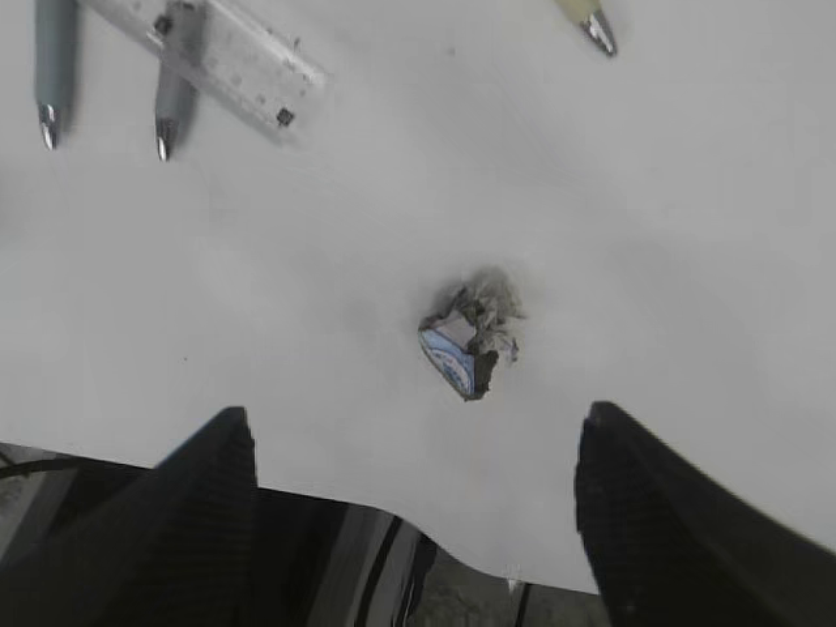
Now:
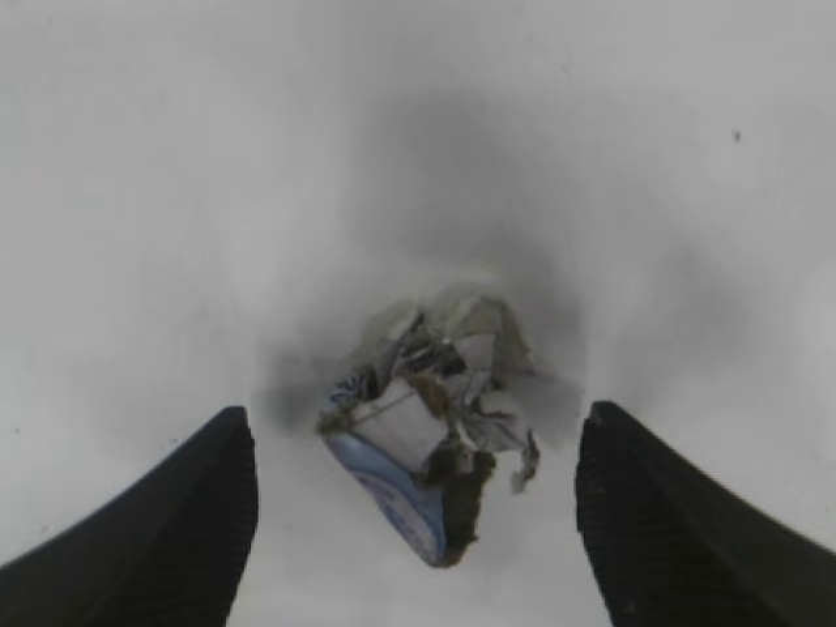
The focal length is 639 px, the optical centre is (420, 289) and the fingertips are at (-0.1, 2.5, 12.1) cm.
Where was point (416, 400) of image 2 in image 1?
[462, 319]
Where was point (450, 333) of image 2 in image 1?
[477, 294]
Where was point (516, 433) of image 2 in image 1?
[508, 340]
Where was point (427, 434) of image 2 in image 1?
[467, 330]
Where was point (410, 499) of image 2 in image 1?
[459, 361]
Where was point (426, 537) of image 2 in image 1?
[466, 381]
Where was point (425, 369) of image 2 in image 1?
[466, 308]
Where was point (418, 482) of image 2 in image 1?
[464, 353]
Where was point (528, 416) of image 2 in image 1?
[513, 332]
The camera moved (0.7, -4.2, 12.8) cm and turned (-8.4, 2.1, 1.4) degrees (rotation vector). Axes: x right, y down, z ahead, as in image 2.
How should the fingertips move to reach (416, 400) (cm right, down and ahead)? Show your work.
Same point in image 1: (462, 319)
Lens distortion: small
With the camera's turn undone = (462, 319) rotated by (8.4, -2.1, -1.4) degrees = (438, 224)
Shift in y = 224 - 400 = -176 px
Pixels from centre = 224 - 289 = -65 px
Depth = (focal length * move down - pixels from centre * move ahead) / shift = (639 * (-4.2) - (-65) * 12.8) / (-176) = (-2683.8 - (-832)) / (-176) = -1851.8 / (-176) = 10.5 cm
Right of the camera = (x - centre x) * depth / focal length = (416 - 420) * 10.5 / 639 = -0.1 cm
Down from the camera = (y - centre y) * depth / focal length = (400 - 289) * 10.5 / 639 = 1.8 cm
From the fingertips = (right, down, depth) - fingertips = (-0.1, 1.8, 10.5) - (-0.1, 2.5, 12.1) = (0.0, -0.7, -1.6) cm
Between the fingers? maybe
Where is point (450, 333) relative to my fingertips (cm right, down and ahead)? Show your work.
Same point in image 1: (477, 294)
Lens distortion: small
With the camera's turn undone = (477, 294) rotated by (8.4, -2.1, -1.4) degrees = (453, 199)
Shift in y = 199 - 333 = -134 px
Pixels from centre = 199 - 289 = -90 px
Depth = (focal length * move down - pixels from centre * move ahead) / shift = (639 * (-4.2) - (-90) * 12.8) / (-134) = (-2683.8 - (-1152)) / (-134) = -1531.8 / (-134) = 11.4 cm
Right of the camera = (x - centre x) * depth / focal length = (450 - 420) * 11.4 / 639 = 0.5 cm
Down from the camera = (y - centre y) * depth / focal length = (333 - 289) * 11.4 / 639 = 0.8 cm
From the fingertips = (right, down, depth) - fingertips = (0.5, 0.8, 11.4) - (-0.1, 2.5, 12.1) = (0.6, -1.7, -0.7) cm
Between the fingers? no
